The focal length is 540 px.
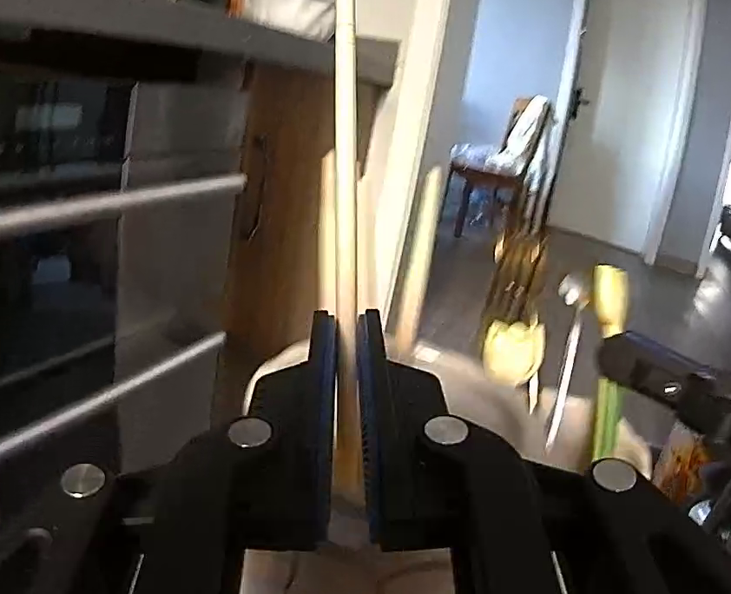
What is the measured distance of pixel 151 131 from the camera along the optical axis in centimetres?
49.7

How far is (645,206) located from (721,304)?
0.968 metres

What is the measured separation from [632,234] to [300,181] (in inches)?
130.18

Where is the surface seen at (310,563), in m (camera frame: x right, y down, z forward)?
(-0.013, 0.068, 0.123)

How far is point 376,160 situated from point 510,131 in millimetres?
2387

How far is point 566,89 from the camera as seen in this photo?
3.205m

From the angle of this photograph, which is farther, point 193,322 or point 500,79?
point 500,79

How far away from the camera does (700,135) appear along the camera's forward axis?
9.678 feet

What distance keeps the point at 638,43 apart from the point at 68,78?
375.0 cm

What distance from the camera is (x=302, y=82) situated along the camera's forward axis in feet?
2.429

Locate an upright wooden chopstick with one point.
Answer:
[346, 152]

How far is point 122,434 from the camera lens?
594mm

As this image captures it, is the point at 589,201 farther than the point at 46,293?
Yes

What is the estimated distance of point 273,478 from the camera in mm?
81

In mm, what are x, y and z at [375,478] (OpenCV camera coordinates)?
(2, 29, 83)

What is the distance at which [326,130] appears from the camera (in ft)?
2.818

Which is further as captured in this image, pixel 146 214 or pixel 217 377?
pixel 217 377

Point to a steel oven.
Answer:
(2, 239)

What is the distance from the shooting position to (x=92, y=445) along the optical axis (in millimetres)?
537
